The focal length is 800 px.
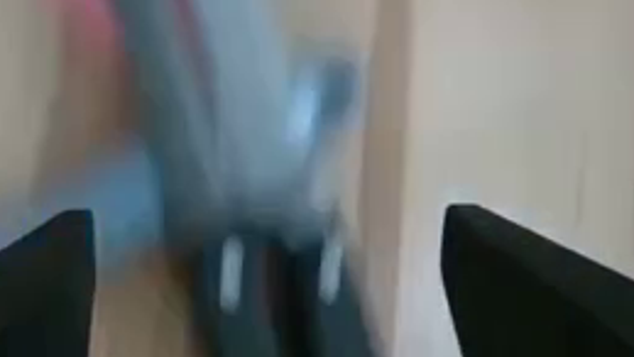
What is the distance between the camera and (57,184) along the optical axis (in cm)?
17.6

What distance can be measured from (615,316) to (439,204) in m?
0.161

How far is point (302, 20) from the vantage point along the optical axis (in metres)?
0.216

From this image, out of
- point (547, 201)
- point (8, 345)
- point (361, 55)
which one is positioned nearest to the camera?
point (8, 345)

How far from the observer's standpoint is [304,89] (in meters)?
0.201

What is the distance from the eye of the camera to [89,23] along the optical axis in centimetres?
18.0

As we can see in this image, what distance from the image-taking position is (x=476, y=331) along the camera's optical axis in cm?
10.2

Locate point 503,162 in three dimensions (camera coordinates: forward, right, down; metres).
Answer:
(0.255, 0.056, -0.006)

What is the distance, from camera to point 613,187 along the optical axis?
28.3 centimetres

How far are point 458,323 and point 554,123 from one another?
0.577 feet

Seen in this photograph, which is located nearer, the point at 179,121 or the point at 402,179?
the point at 179,121

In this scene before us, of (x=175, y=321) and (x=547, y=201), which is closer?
(x=175, y=321)

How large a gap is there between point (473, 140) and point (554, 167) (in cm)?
3.5

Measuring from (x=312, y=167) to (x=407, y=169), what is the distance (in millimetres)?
43

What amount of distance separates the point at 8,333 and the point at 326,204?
0.151 metres

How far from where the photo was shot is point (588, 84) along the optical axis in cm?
28.0

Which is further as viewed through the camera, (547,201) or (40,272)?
(547,201)

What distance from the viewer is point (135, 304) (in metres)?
0.186

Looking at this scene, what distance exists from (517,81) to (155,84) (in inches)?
5.15

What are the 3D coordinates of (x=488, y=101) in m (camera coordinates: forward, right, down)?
(0.253, 0.052, -0.024)

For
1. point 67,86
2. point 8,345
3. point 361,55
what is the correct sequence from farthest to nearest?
point 361,55, point 67,86, point 8,345

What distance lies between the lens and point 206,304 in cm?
17.9

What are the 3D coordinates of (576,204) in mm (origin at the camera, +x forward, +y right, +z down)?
(272, 83, 8)
